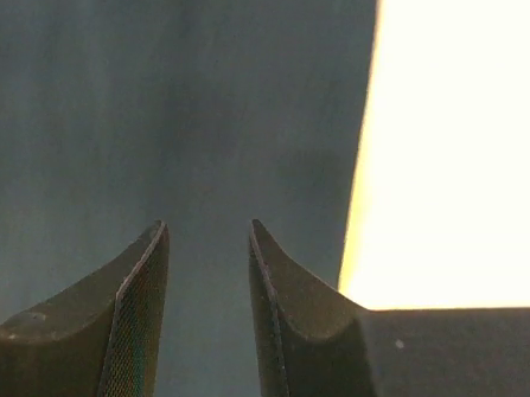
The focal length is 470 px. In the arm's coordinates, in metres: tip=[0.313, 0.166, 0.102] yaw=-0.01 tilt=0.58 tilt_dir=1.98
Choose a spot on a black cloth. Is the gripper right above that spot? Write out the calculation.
Black cloth: at (151, 47)
Spot straight below the gripper: (255, 155)
Offset right in the picture ~ -0.047 m
Offset up in the picture ~ 0.050 m
Picture right, in the arm's axes = (cos(yaw), sin(yaw)) = (cos(-0.01), sin(-0.01)) = (1.000, -0.010)
Picture up, in the arm's axes = (-sin(yaw), cos(yaw)) = (0.010, 1.000)
Move = offset right * picture right + offset up * picture up = -0.047 * (1.000, -0.010) + 0.050 * (0.010, 1.000) = (-0.046, 0.050) m
Goal = tip + move = (0.313, 0.166) + (-0.046, 0.050) = (0.267, 0.216) m
Distance to move = sqrt((-0.046)**2 + 0.050**2) = 0.068 m
Lined up (within 0.02 m)? 0.068 >= 0.02, so no
